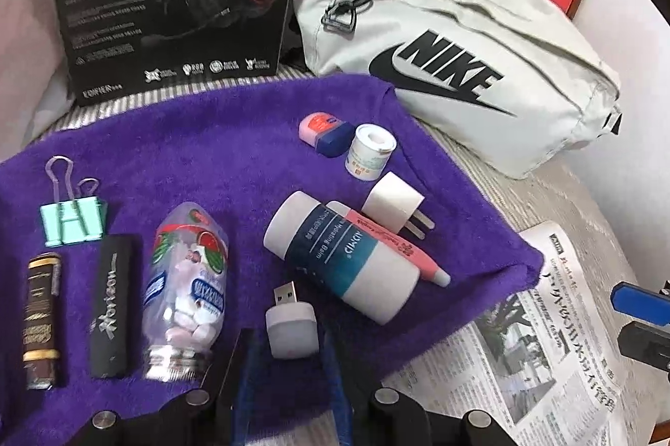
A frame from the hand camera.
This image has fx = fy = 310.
### The gripper is over the teal binder clip at <72, 221> and must go to the white USB night light at <290, 325>. Which way across the image should it move, left or right? Answer in JSON.
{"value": "right"}

### Going sideways from the left border of the picture to the candy bottle at <186, 292>, would the path cross the white USB night light at <290, 325>'s horizontal position? Answer in JSON.
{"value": "no"}

### After a left-right flip of the image, is the candy bottle at <186, 292> to the right or left of the white-and-blue balm bottle at <341, 254>? Answer in JSON.
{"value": "right"}

### Measuring in pixels up from the bottom edge of the photo, is the tape roll at <371, 151> at a greater height than the chocolate bar at <42, 320>? Answer in JSON.
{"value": "yes"}

### Is a left pan the correct fix for the grey Nike bag at <457, 59> being off-centre? Answer in JSON.
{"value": "no"}

### If the wrist camera were rolled a full turn about its viewing axis before the shot, which side of the tape roll at <371, 151> would the black Horizon stick at <112, 308> appear on, right or left? Answer in JSON.
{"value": "left"}

